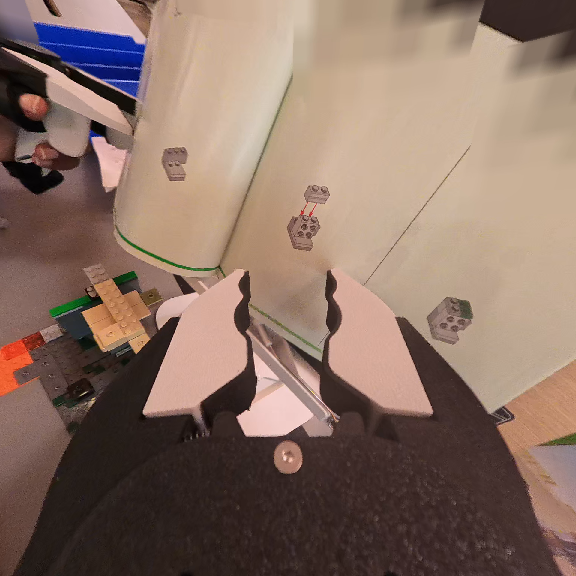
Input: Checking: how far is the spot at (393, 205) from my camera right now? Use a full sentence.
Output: The spot at (393, 205) is at a depth of 12.1 cm.
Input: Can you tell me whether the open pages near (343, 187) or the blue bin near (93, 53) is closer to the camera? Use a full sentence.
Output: Checking the open pages near (343, 187) against the blue bin near (93, 53), the one with less depth is the open pages.
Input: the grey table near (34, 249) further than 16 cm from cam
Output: Yes
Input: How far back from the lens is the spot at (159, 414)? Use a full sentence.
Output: The spot at (159, 414) has a depth from the camera of 6.1 cm.
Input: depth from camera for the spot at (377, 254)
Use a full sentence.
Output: The camera is separated from the spot at (377, 254) by 12.9 cm.
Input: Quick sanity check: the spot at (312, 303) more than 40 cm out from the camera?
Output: No
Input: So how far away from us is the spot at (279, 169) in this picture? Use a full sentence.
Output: In camera coordinates, the spot at (279, 169) has a depth of 14.1 cm.
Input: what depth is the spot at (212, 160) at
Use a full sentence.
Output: Looking through the camera, the spot at (212, 160) is about 14.4 cm away.
